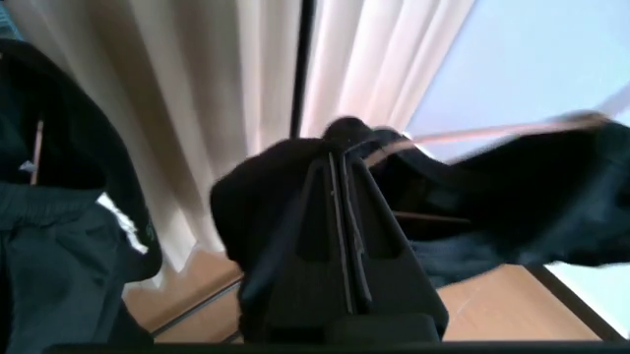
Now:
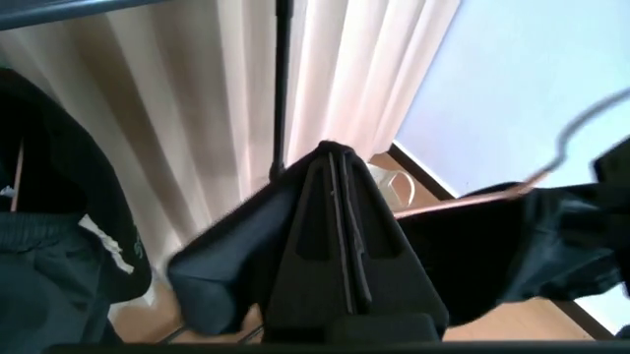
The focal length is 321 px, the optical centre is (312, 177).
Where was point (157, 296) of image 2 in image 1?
[167, 278]
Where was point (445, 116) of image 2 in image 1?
[458, 107]
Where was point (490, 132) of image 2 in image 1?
[504, 124]
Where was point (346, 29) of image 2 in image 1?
[363, 14]
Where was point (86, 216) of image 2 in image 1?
[103, 194]
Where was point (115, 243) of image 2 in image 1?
[131, 222]
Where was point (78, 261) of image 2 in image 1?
[96, 238]
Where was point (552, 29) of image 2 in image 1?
[576, 18]
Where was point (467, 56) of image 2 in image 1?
[483, 46]
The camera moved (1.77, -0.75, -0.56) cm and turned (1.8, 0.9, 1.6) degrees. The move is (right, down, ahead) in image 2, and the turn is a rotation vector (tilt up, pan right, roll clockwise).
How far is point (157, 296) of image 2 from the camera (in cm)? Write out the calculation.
In image 1: (167, 278)
Lens distortion: small
Corrected for the turn = (167, 278) rotated by (-1.8, -0.9, -1.6) degrees = (162, 294)
Shift in x = 162 - 157 = 5 px, too small to triangulate
Estimated depth: about 121.7 cm
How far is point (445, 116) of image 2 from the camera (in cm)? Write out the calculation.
In image 1: (458, 107)
Lens distortion: small
Corrected for the turn = (458, 107) rotated by (-1.8, -0.9, -1.6) degrees = (449, 114)
Shift in x = 449 - 445 = 4 px, too small to triangulate
Estimated depth: about 145.0 cm
